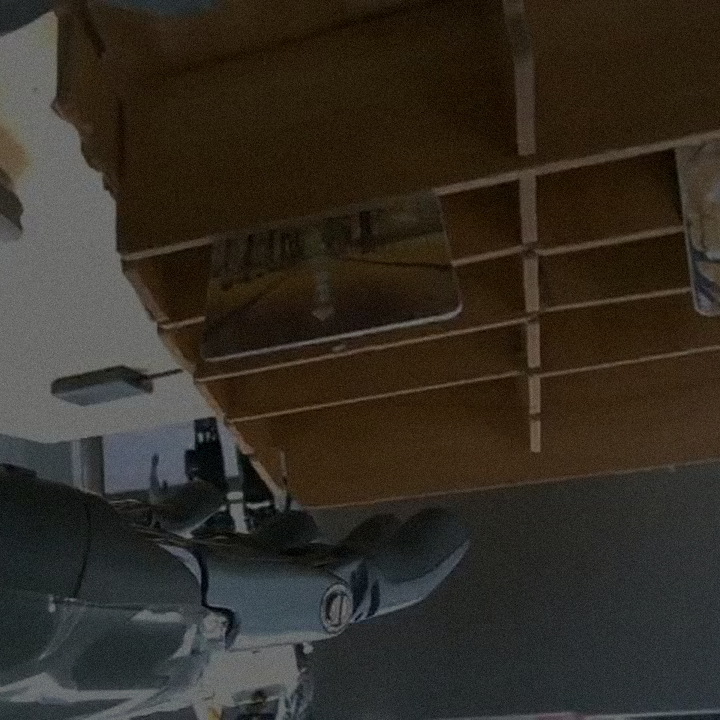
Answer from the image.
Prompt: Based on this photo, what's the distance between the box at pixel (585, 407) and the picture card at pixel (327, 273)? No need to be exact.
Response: 15 cm

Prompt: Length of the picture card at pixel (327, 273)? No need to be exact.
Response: 5 cm

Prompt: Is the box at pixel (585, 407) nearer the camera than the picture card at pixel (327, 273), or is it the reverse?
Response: The picture card

